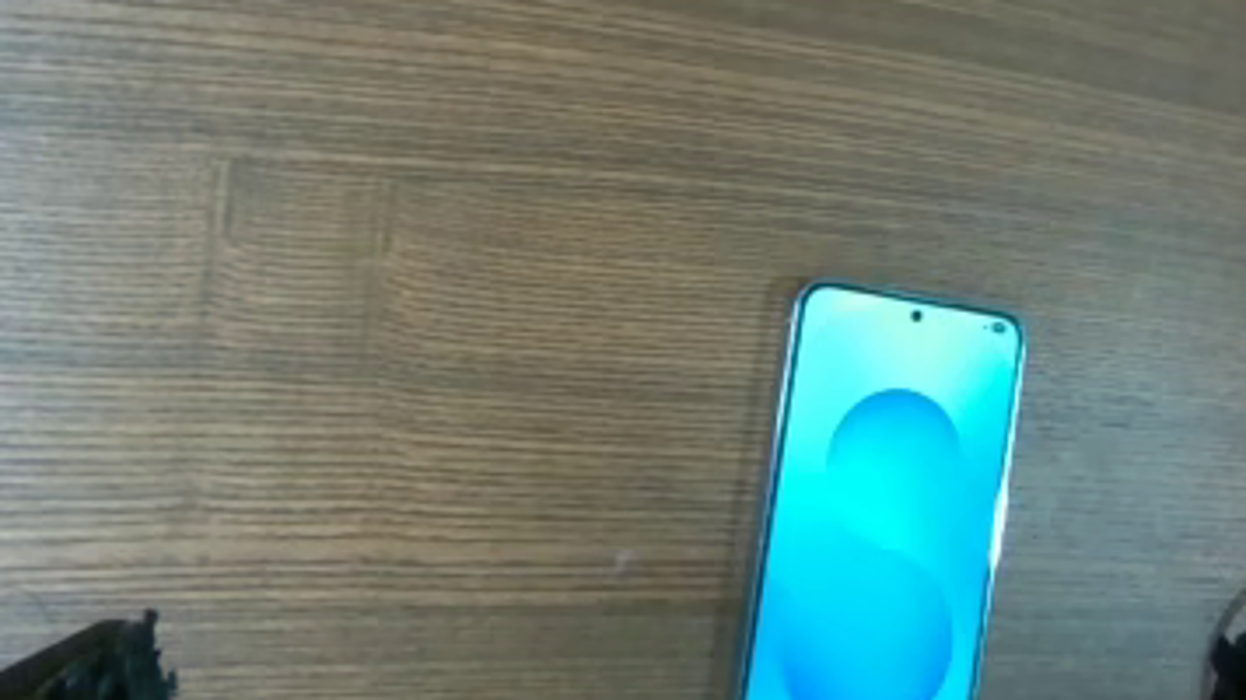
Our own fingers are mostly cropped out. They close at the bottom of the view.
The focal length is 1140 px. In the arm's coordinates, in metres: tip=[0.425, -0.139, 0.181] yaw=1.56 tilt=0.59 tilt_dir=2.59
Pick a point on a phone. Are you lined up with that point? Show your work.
Phone: at (904, 369)
Where the gripper would land: (457, 450)
Offset right in the picture ≈ 0.118 m
Offset up in the picture ≈ 0.020 m
Picture right, in the arm's axes = (cos(yaw), sin(yaw)) = (cos(1.56), sin(1.56)) = (0.011, 1.000)
Picture up, in the arm's axes = (-sin(yaw), cos(yaw)) = (-1.000, 0.011)
Move = offset right × picture right + offset up × picture up = 0.118 × (0.011, 1.000) + 0.020 × (-1.000, 0.011) = (-0.019, 0.118) m
Goal = tip + move = (0.425, -0.139) + (-0.019, 0.118) = (0.406, -0.021) m
Distance to move = √((-0.019)² + 0.118²) = 0.120 m
Lined up (within 0.02 m)? 0.120 ≥ 0.02, so no
